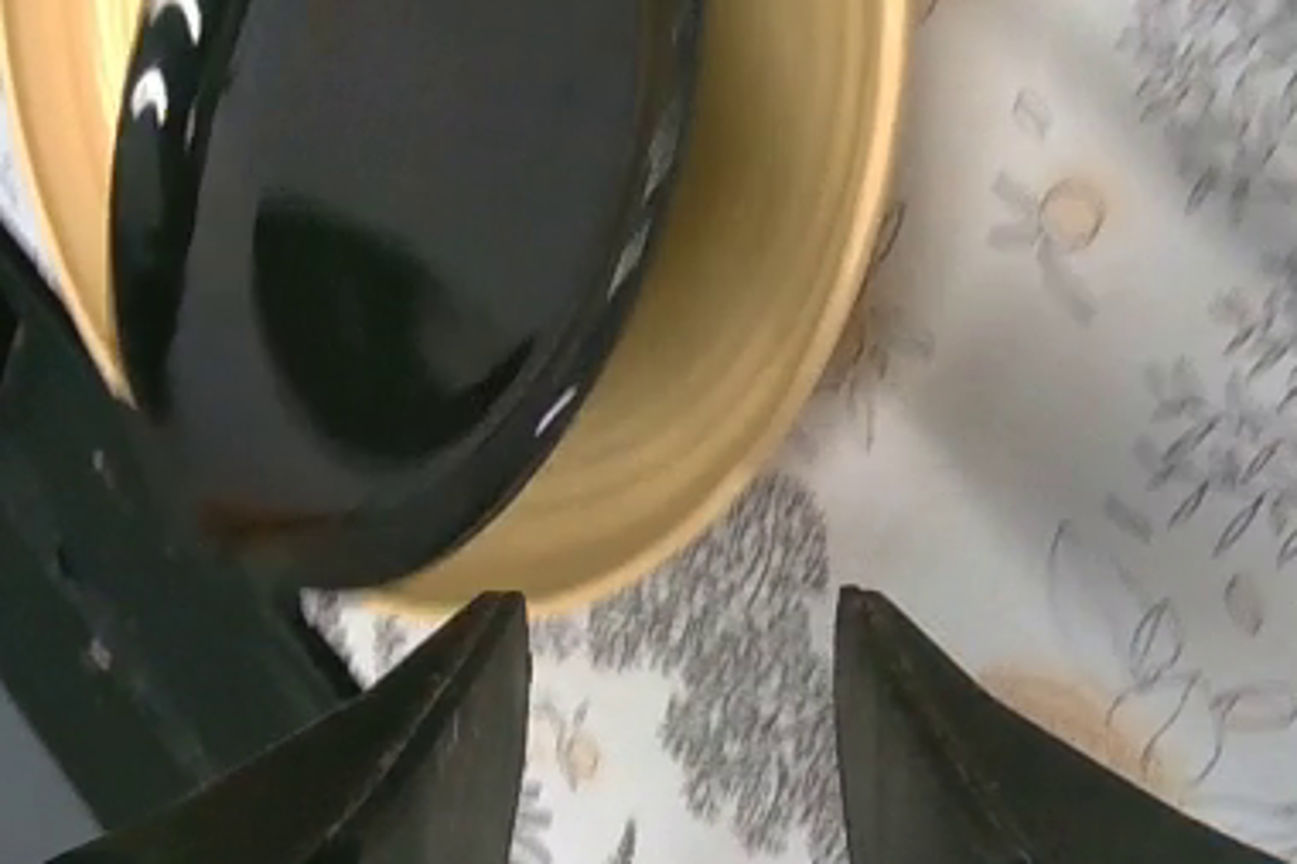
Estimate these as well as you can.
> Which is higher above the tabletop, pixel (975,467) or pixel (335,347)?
pixel (335,347)
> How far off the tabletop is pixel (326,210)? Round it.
1 in
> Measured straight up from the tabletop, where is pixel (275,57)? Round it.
1 in
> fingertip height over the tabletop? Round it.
3 in
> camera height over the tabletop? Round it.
7 in
